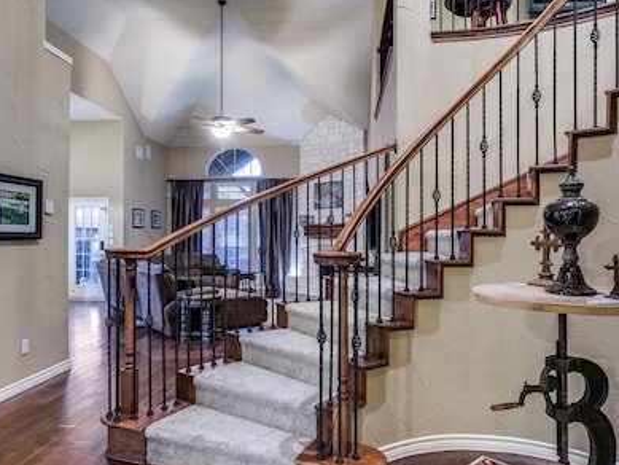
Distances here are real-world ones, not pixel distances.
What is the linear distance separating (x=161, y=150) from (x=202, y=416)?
797 centimetres

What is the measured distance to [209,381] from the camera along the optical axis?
110 inches

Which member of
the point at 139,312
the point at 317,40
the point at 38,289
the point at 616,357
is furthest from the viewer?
the point at 317,40

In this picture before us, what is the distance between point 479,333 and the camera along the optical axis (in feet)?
8.56

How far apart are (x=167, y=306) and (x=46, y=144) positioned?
2120 millimetres

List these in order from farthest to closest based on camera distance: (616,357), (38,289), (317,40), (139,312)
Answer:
(317,40) → (139,312) → (38,289) → (616,357)

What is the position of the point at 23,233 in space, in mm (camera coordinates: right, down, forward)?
(-2246, 6, 3699)

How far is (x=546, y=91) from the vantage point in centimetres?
349

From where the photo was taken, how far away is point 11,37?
3583 millimetres

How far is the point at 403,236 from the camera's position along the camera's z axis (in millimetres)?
3796

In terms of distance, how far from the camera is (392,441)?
2.56 metres

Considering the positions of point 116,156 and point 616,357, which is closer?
point 616,357

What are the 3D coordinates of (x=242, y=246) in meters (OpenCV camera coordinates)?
(-1.40, 0.29, 9.88)

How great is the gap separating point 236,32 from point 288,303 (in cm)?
557

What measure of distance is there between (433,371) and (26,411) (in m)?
2.79

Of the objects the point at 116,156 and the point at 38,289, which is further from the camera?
the point at 116,156

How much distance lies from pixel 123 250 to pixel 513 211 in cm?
214

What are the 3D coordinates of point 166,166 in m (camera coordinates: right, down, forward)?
(-3.03, -1.40, 9.97)

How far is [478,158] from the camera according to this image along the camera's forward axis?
369cm

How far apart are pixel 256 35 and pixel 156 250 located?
5758 mm

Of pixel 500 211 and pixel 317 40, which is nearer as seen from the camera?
pixel 500 211

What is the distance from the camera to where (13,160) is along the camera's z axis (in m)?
3.64

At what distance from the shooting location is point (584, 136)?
2.41 meters
